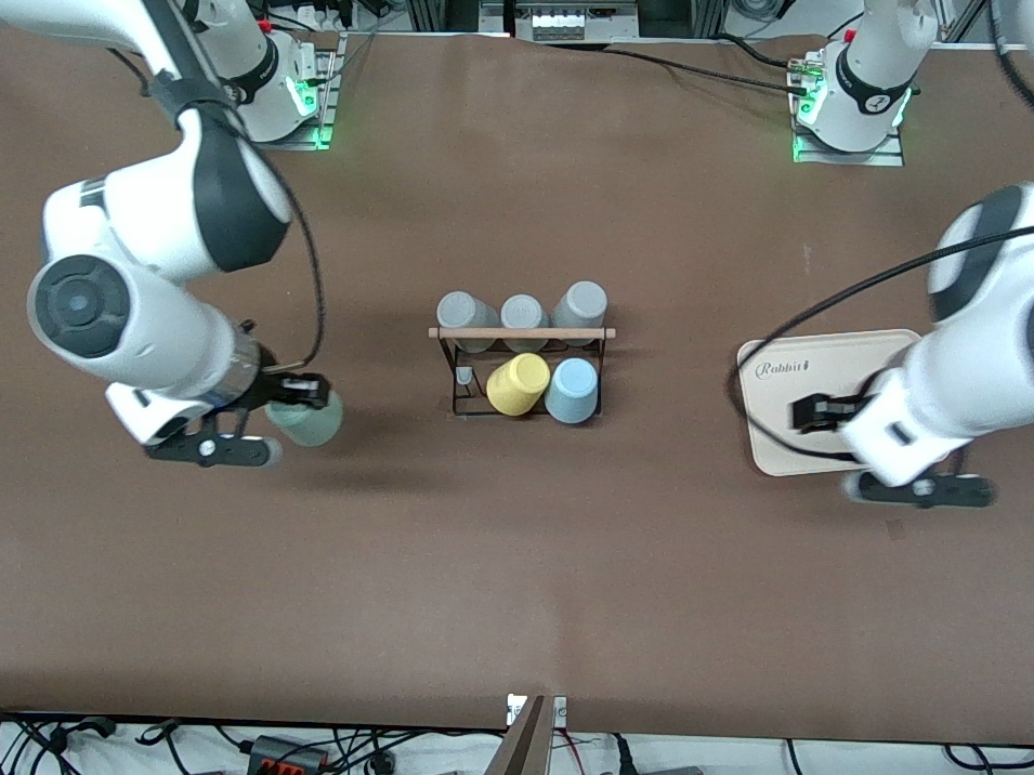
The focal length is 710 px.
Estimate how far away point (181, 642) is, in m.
0.997
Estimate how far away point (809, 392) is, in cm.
111.5
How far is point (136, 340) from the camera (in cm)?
49.5
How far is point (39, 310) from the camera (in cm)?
48.1
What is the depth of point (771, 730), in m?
0.960
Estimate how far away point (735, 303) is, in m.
1.168
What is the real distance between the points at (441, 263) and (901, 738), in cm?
98.2
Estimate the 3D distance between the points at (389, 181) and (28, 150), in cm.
65.3
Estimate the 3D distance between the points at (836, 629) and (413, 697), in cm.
60.1
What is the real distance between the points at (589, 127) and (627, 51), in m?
0.184
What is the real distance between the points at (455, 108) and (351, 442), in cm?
63.8
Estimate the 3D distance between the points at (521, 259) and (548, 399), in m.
0.318
